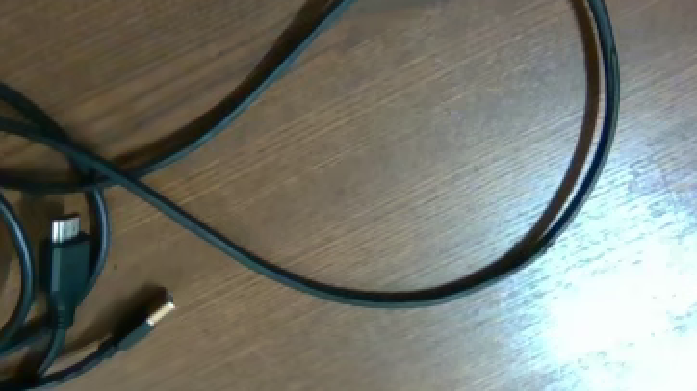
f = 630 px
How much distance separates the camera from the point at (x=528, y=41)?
28.0 cm.
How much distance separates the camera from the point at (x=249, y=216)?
27.7 cm.
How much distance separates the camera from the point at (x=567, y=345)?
31.8 cm.
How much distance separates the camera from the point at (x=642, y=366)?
32.8 cm.
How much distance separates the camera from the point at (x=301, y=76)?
26.7 cm.
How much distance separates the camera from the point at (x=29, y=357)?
27.3 cm.
